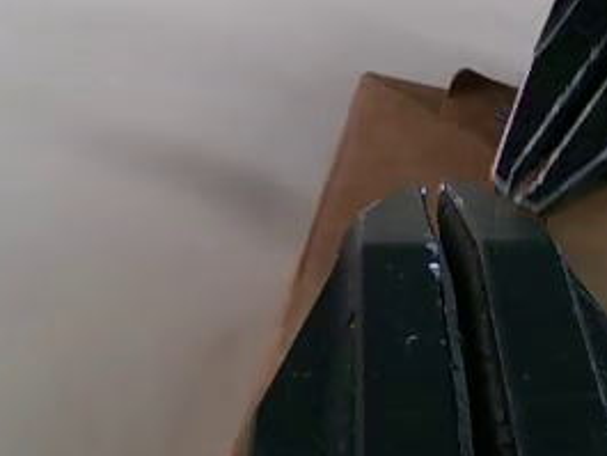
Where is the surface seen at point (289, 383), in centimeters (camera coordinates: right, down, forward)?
(-0.1, 1.2, 6.9)

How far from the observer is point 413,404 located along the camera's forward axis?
0.203ft

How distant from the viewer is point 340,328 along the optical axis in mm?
71

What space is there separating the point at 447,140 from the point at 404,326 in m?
0.075

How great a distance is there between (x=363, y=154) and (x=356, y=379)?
0.081 m

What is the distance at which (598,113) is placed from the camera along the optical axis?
110 mm

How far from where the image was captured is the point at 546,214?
0.110 meters

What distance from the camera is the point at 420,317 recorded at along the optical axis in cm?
6.9

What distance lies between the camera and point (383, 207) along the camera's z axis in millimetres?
84

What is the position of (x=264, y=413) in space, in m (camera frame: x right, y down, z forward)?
(-0.003, 0.014, 0.068)

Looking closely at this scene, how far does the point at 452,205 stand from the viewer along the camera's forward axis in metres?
0.083

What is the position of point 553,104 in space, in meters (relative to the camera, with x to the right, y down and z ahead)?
(0.032, -0.016, 0.112)

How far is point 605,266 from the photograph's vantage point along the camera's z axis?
4.90 inches

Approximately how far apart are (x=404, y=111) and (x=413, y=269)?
0.075 meters

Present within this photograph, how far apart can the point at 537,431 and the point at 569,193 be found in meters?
0.055

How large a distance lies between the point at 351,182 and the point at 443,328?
0.239 feet

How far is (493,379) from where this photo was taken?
6.4cm
